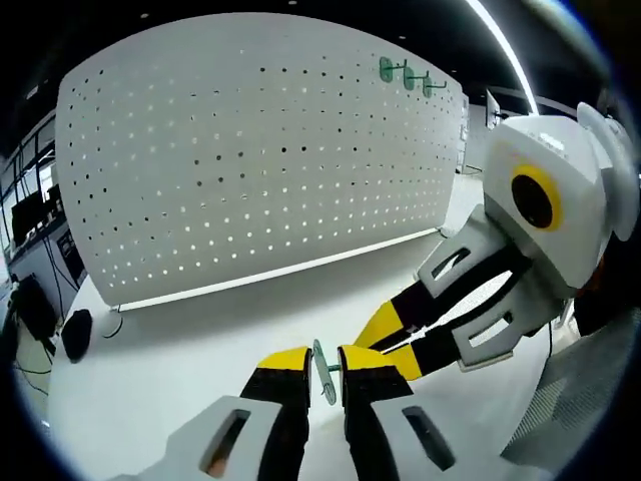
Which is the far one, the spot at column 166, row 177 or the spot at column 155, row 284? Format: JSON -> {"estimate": "spot at column 155, row 284"}
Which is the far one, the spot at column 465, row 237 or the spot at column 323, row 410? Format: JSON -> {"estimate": "spot at column 323, row 410"}
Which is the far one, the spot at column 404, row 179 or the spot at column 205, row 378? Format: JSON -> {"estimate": "spot at column 404, row 179"}
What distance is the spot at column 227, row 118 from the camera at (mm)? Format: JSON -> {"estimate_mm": 183}
